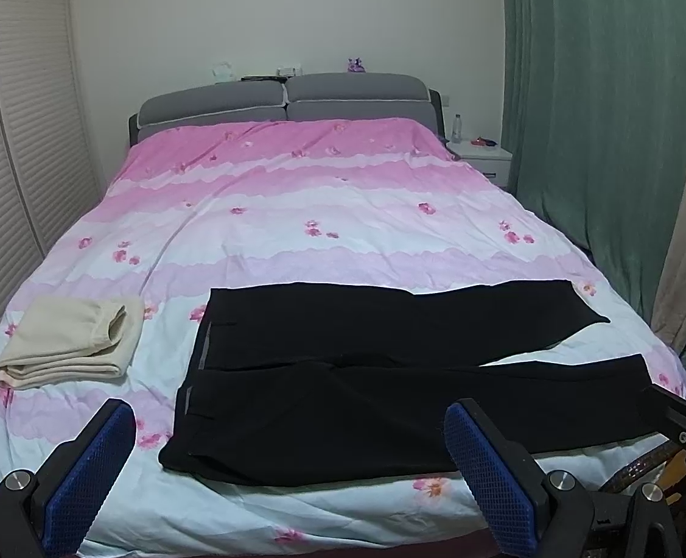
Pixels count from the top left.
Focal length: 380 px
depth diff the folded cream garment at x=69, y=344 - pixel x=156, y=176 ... -82.0 centimetres.
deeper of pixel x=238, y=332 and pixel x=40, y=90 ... Pixel x=40, y=90.
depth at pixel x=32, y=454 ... 42.4 centimetres.
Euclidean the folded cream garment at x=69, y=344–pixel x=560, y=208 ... 228.1 centimetres.
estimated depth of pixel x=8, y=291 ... 120.0 centimetres.
